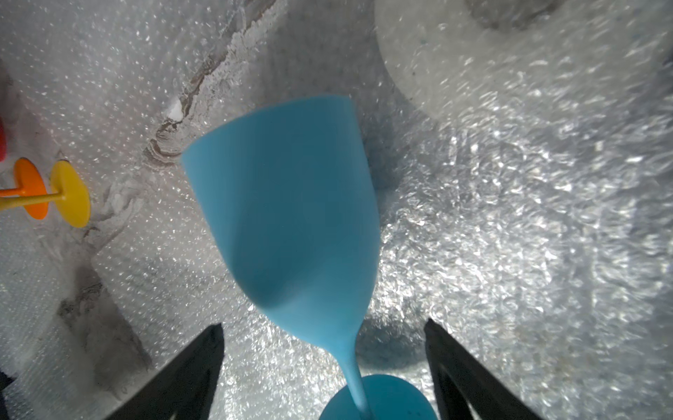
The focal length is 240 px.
Prompt: Tell me which way, left or right, the TCP should go for the bubble wrap at pixel (527, 222). Reply in plain English.
Response: To grasp the bubble wrap at pixel (527, 222), the jaws have to slide right.

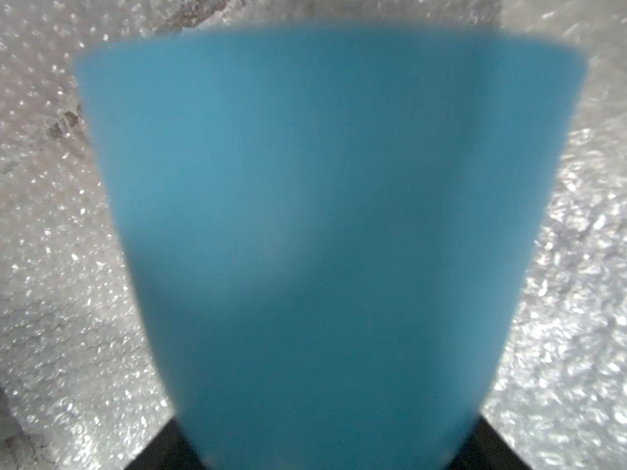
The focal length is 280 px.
Prompt: Tell me which way, left or right, the TCP should go for the bubble wrap at pixel (34, 265). Reply in plain English.
Response: To grasp the bubble wrap at pixel (34, 265), the jaws have to slide left.

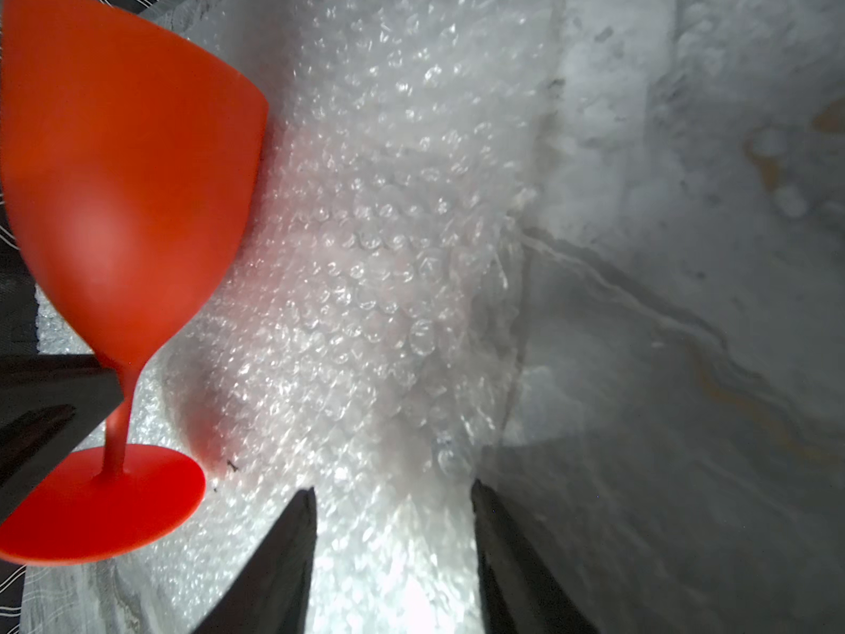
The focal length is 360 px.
Prompt: Tell me which way, left or right, the TCP should go for the bubble wrap sheet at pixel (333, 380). Reply in plain English.
Response: To grasp the bubble wrap sheet, the jaws have to slide left.

